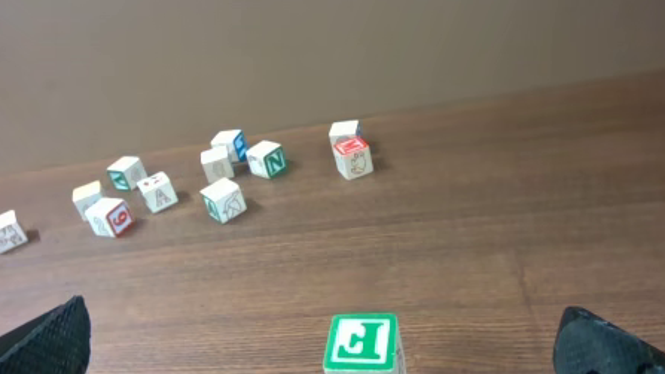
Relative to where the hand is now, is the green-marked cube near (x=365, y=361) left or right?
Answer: Right
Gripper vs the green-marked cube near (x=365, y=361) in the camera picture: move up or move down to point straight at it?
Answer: Down
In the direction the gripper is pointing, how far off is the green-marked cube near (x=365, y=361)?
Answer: 72 mm
